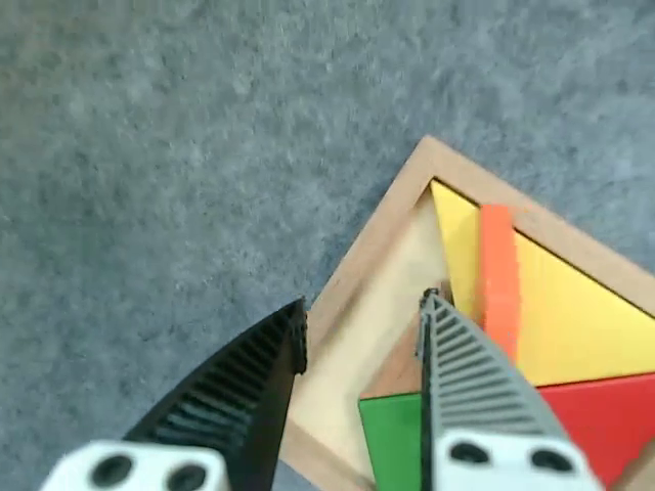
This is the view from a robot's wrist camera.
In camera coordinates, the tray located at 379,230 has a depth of 15.2cm.
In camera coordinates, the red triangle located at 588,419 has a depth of 14.1cm.
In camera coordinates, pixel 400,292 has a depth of 15.7cm.
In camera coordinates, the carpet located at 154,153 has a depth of 17.6cm.
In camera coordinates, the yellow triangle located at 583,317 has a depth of 13.9cm.
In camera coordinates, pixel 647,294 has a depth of 13.5cm.
